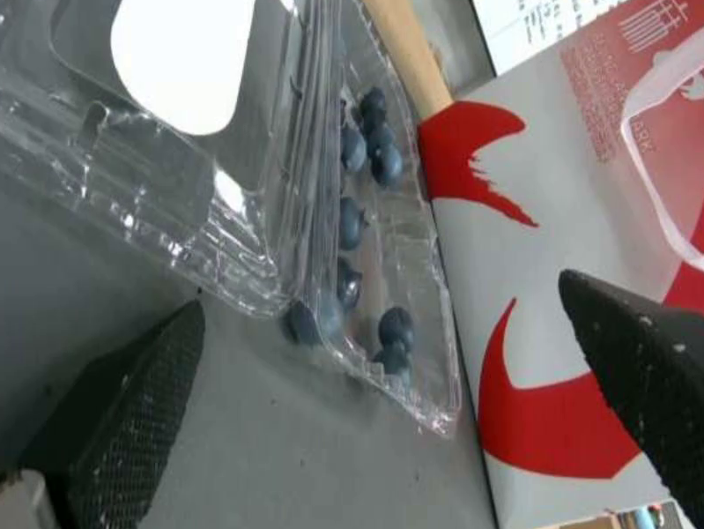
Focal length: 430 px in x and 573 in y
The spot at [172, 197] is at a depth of 12.1 cm.
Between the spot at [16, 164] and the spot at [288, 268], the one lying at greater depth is the spot at [288, 268].
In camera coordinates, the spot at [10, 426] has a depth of 8.1 cm.
